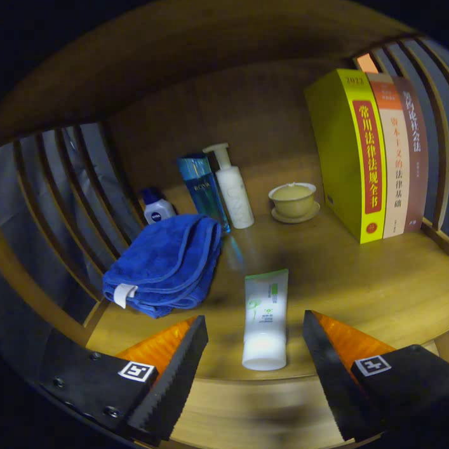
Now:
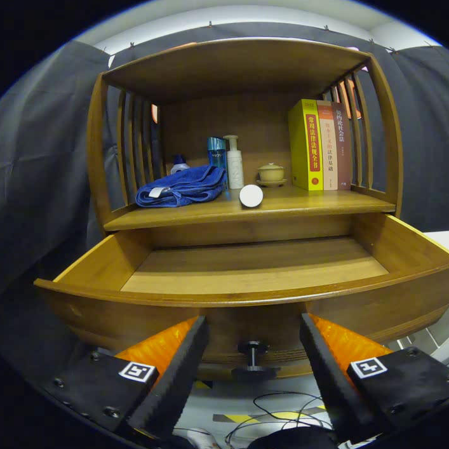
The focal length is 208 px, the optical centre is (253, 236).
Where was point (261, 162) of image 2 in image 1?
[275, 180]
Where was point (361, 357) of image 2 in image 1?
on the gripper
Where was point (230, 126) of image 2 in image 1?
[213, 126]
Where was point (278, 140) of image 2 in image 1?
[295, 136]
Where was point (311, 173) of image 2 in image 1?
[367, 216]
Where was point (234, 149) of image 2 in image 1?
[226, 167]
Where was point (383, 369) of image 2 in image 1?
on the gripper
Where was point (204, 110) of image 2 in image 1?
[163, 108]
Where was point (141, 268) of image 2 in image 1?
hidden
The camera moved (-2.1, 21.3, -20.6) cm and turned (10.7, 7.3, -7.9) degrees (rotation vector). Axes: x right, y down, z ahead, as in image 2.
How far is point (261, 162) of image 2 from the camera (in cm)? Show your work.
Same point in image 1: (275, 180)
Lens distortion: too large to triangulate
Estimated depth: about 61.4 cm
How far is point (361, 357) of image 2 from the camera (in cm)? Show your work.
Same point in image 1: it moves with the camera, so can't triangulate
Estimated depth: about 7.8 cm
